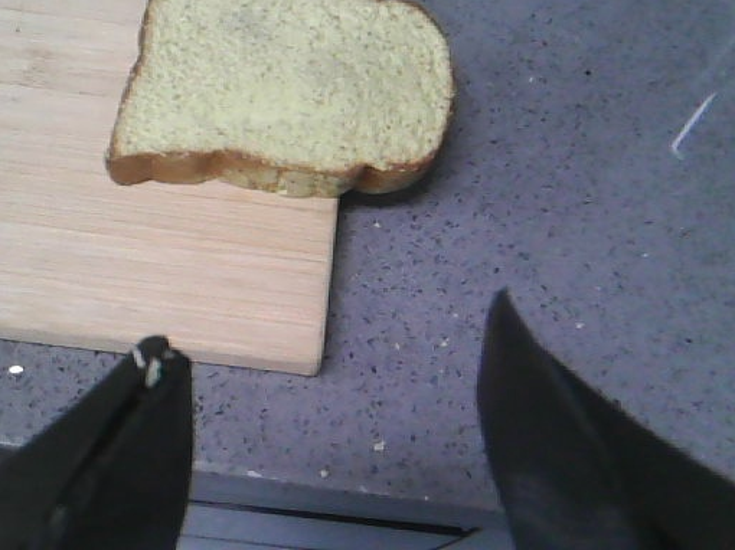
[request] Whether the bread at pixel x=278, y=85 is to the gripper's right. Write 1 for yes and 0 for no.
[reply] 0
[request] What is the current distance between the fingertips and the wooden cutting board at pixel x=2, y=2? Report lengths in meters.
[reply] 0.30 meters
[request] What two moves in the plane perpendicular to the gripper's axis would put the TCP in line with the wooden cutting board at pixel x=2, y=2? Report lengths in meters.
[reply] 0.16 meters left; 0.03 meters up
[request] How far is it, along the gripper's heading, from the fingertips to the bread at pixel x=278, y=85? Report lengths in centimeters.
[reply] 20 centimeters
